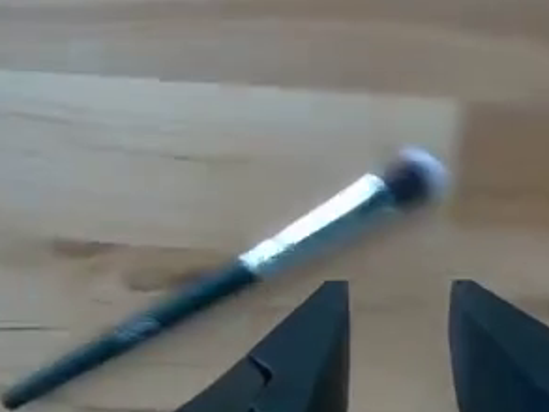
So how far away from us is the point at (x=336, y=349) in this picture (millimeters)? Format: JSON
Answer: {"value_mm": 79}
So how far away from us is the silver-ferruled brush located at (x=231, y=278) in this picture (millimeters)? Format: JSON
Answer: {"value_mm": 169}
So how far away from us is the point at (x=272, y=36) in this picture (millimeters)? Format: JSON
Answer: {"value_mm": 155}
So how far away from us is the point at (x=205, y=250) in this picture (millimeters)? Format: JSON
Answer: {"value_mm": 169}
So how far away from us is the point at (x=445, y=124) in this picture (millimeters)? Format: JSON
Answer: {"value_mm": 152}
